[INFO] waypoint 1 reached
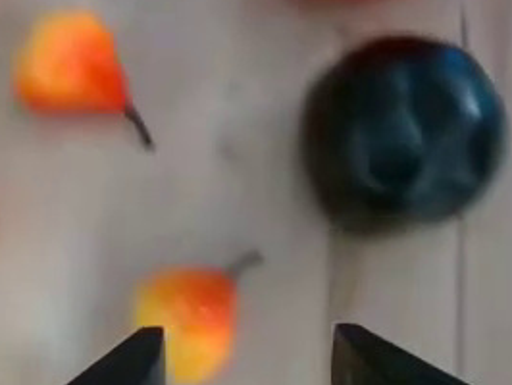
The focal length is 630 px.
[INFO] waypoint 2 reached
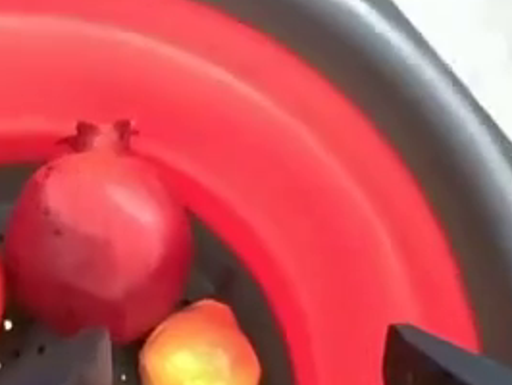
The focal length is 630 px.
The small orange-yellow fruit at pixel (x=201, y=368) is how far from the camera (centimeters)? 14.8cm or so.
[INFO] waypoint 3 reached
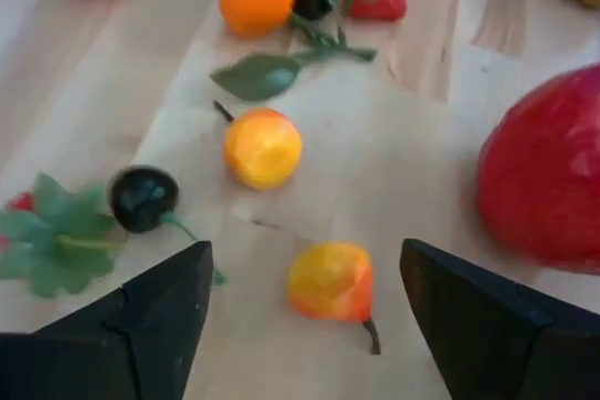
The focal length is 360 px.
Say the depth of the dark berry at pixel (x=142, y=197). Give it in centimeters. 12.7cm or so.
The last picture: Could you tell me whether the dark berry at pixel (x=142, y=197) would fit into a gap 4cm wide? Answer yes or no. Yes
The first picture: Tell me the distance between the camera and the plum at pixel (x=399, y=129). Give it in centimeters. The camera is 15.9cm from the plum at pixel (x=399, y=129).
